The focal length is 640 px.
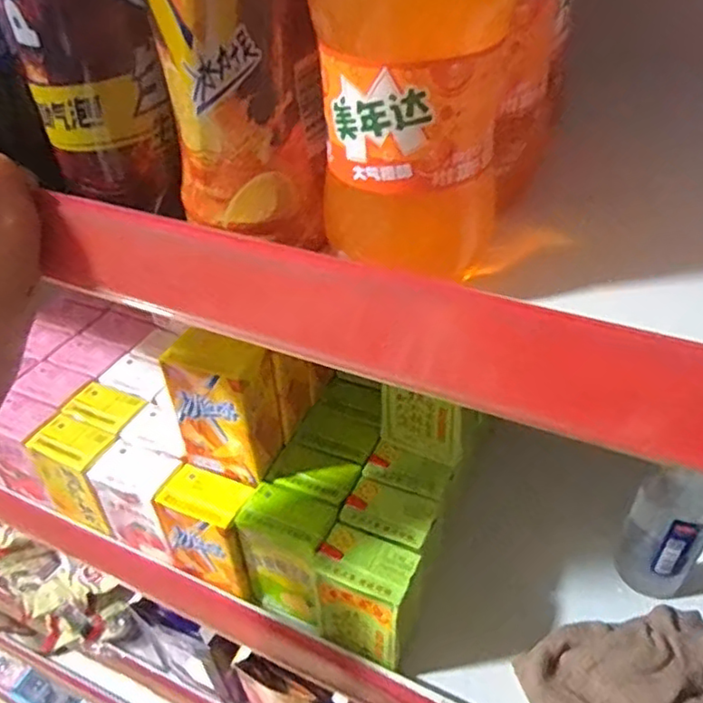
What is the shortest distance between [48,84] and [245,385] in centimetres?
22.5

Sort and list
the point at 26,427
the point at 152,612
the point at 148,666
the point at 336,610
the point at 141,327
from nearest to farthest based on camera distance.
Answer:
the point at 336,610 → the point at 26,427 → the point at 141,327 → the point at 152,612 → the point at 148,666

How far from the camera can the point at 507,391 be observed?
21.2cm

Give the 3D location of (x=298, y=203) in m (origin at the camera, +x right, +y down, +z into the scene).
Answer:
(-0.020, -0.056, 0.242)

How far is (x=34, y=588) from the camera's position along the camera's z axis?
2.567ft

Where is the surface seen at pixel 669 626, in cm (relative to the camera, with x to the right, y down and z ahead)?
(22.0, 19.0, 43.9)

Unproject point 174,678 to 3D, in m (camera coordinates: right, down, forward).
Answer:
(-0.212, 0.390, 0.760)

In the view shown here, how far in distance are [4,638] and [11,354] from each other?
40.66 inches

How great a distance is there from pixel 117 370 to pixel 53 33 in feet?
1.283

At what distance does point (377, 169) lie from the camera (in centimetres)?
20.2

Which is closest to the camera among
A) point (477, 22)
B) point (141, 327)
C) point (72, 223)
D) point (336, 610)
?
point (477, 22)

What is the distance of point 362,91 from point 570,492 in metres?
0.451

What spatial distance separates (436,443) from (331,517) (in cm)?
9.6

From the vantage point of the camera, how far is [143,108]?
24.8cm

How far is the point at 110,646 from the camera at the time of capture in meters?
0.787

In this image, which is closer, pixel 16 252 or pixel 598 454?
pixel 16 252

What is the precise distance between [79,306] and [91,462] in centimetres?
22.2

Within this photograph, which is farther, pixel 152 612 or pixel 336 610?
pixel 152 612

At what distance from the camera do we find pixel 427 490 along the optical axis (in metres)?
0.472

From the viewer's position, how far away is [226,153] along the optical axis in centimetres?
23.0

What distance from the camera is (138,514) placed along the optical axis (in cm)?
49.9

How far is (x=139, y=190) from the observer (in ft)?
0.895
